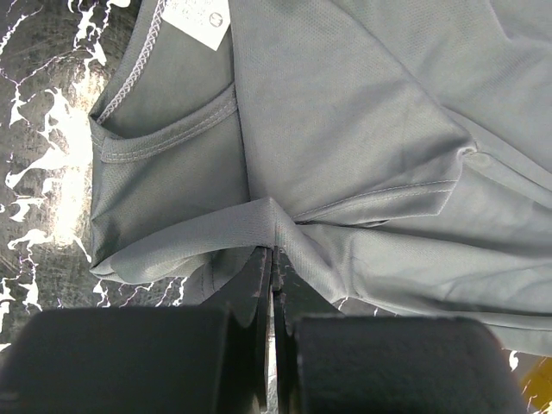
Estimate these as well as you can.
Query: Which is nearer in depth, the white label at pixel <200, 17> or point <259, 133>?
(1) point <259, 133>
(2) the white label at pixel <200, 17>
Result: 2
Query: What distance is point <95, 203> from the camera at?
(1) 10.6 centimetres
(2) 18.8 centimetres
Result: 2
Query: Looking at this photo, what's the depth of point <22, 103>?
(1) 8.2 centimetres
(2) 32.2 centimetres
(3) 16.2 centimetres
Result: 3
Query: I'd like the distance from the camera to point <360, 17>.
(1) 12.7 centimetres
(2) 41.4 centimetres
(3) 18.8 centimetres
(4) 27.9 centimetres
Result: 3
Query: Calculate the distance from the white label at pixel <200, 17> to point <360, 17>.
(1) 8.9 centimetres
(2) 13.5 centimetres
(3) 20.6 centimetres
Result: 1
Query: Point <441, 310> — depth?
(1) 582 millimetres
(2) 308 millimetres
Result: 2
